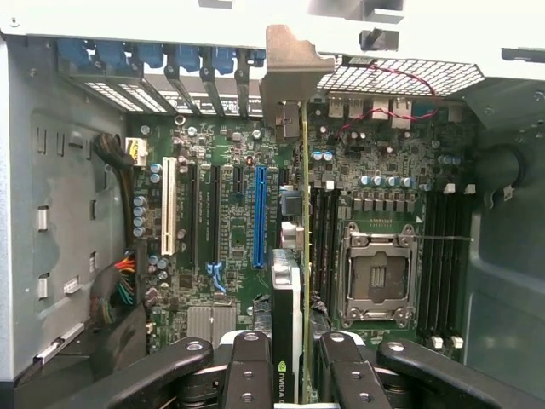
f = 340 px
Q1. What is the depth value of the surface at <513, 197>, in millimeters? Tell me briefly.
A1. The surface at <513, 197> sits 279 millimeters from the camera.

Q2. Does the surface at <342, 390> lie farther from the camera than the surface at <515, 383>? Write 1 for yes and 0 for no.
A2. 0

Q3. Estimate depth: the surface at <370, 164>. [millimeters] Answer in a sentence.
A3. From the viewpoint of this photo, the surface at <370, 164> is 316 millimeters away.

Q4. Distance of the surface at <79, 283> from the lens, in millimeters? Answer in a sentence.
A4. Looking through the camera, the surface at <79, 283> is about 227 millimeters away.

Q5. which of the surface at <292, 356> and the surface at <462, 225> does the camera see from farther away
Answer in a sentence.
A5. Of the surface at <292, 356> and the surface at <462, 225>, the more distant from the viewpoint is the surface at <462, 225>.

